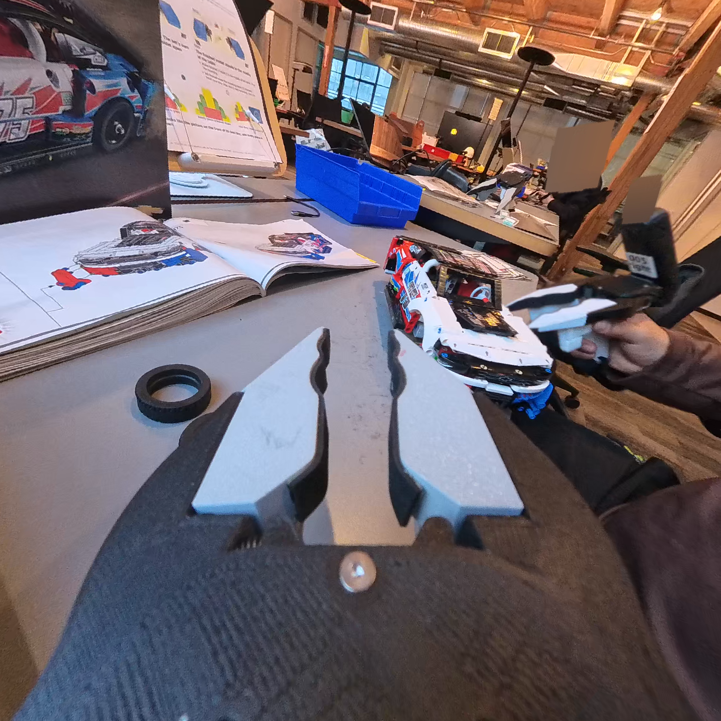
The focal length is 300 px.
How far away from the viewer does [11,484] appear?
145mm

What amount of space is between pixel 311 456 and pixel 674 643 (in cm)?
31.9

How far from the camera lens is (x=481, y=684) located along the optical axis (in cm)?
3.9

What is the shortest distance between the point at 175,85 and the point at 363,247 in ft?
1.20

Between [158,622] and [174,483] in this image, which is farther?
[174,483]

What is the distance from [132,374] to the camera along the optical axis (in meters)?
0.21

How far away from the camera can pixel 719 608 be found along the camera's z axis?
0.670ft

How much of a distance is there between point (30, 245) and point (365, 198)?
80.3 cm

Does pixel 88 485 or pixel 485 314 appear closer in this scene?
pixel 88 485

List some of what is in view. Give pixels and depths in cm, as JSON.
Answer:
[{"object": "grey table", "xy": [117, 448], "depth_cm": 17.1}, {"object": "lego car", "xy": [464, 316], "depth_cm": 27.6}, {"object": "loose black tyre", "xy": [173, 392], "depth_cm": 20.9}, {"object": "blue bin", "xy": [355, 191], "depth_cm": 66.1}, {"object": "open instruction book", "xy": [163, 269], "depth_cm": 27.9}]

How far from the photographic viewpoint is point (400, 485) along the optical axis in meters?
0.07

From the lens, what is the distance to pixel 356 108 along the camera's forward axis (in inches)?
41.05

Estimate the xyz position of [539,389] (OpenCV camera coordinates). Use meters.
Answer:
(0.149, 0.024, 0.251)

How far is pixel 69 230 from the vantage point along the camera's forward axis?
0.30m

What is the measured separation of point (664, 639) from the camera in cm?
21.4

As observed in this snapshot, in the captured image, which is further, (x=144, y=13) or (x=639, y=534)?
(x=144, y=13)

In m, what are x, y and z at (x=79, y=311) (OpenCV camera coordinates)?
(-0.201, -0.035, 0.217)

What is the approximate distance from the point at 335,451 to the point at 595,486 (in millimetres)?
341
